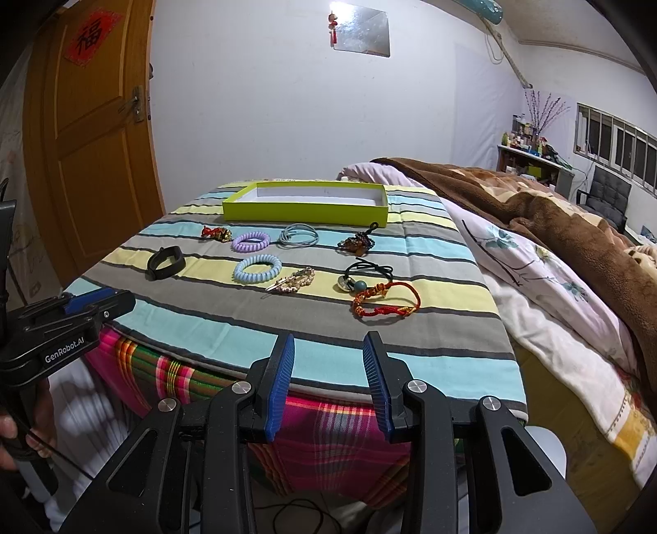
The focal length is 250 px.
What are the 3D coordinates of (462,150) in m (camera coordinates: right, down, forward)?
(1.138, -1.043, 1.701)

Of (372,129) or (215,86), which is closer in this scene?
(215,86)

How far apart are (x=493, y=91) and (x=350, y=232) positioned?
7.995 feet

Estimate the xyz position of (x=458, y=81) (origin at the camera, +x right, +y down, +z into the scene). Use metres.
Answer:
(1.038, -1.528, 1.344)

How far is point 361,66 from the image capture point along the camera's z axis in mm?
1168

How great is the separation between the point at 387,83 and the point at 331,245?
1.584m

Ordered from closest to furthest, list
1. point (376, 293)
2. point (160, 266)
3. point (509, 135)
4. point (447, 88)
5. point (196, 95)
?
1. point (376, 293)
2. point (160, 266)
3. point (196, 95)
4. point (447, 88)
5. point (509, 135)

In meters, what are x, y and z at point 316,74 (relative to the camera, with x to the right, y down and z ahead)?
(-0.056, -1.184, 1.143)

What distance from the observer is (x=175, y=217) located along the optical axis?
17.33 inches

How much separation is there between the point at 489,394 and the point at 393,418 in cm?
13.1

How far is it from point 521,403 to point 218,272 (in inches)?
12.99

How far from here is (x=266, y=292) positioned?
0.249 meters

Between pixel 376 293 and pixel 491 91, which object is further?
pixel 491 91

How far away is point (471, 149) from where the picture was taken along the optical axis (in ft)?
5.636

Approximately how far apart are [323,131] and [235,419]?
62.62 inches

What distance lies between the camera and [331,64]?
112.2 centimetres

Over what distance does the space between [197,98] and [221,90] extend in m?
0.144

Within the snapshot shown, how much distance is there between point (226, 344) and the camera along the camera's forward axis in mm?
188

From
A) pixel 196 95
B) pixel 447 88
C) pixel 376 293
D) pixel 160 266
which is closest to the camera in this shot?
pixel 376 293

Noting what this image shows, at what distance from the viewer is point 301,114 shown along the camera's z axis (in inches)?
49.78

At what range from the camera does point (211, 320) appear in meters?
0.211

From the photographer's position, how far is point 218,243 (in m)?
0.348

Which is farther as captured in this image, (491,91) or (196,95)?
(491,91)
